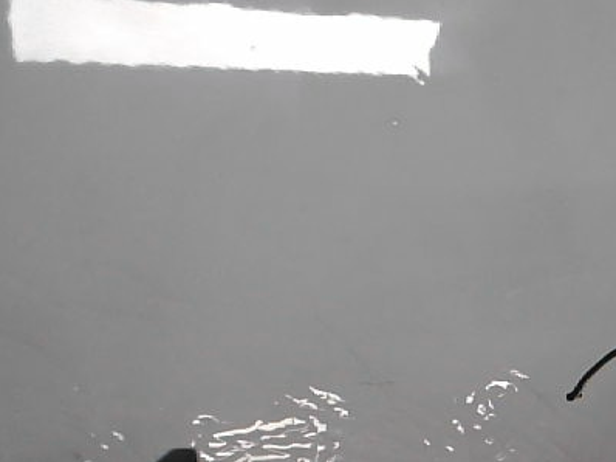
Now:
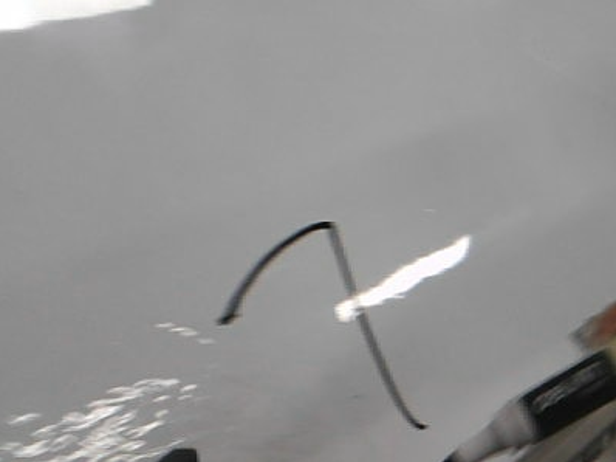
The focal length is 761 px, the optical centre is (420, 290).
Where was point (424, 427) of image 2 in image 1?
out of view
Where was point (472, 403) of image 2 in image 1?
out of view
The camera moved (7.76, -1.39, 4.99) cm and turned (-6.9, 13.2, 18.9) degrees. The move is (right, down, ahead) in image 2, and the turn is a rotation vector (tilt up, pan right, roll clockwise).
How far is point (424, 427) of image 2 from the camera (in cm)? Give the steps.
In image 1: out of view, so can't triangulate
Depth by eye ≈ 34.3 cm
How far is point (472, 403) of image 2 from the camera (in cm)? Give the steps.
In image 1: out of view, so can't triangulate
Depth by eye ≈ 36.0 cm
